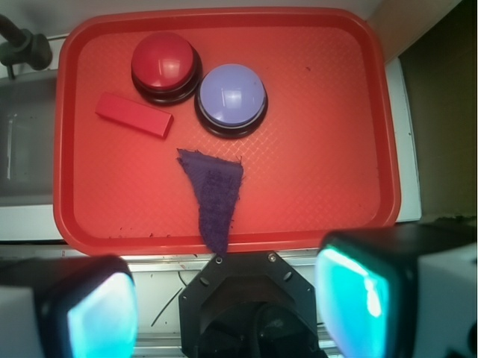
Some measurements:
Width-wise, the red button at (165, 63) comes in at 7.7 cm.
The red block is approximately 3.0 cm in width.
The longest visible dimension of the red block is 9.3 cm.
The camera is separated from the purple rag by 27.9 cm.
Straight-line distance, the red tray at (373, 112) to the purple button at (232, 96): 18.6 cm.
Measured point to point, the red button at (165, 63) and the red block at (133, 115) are 7.1 cm apart.
